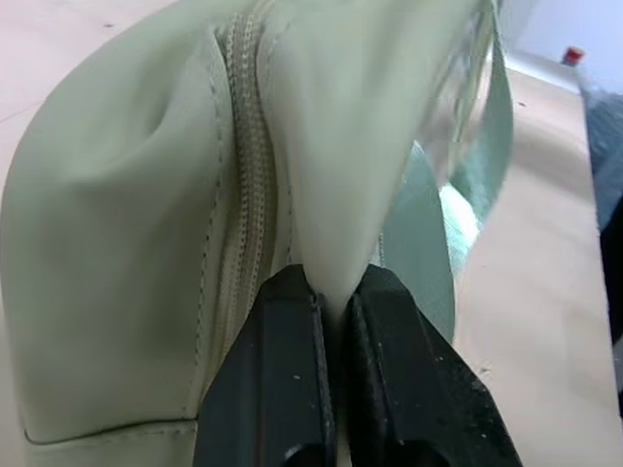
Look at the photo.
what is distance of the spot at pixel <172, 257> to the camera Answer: 9.9 cm
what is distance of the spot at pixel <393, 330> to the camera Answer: 7.0 cm
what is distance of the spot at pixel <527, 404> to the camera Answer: 25.5 cm
